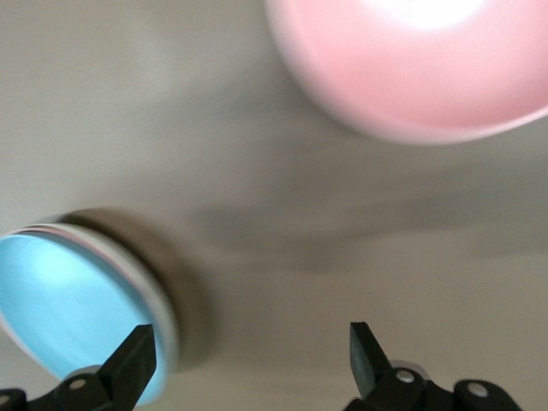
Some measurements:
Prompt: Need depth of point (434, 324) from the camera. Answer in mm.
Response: 237 mm

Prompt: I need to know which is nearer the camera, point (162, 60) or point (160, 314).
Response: point (162, 60)

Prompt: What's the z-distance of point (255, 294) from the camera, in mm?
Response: 279 mm

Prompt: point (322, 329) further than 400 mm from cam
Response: no

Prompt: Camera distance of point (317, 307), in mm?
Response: 265 mm

